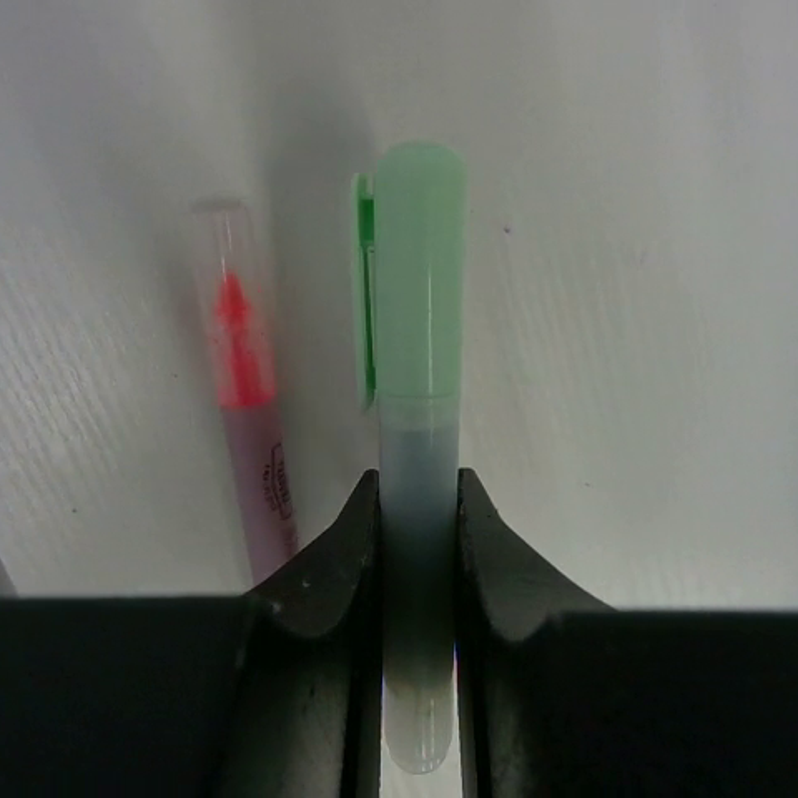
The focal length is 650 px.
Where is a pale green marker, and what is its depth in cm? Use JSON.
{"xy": [411, 225], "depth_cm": 9.5}
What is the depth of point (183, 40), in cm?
11.9
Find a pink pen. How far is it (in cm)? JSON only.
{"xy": [230, 278], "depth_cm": 13.1}
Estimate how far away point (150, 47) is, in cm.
11.7
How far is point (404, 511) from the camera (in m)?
0.108
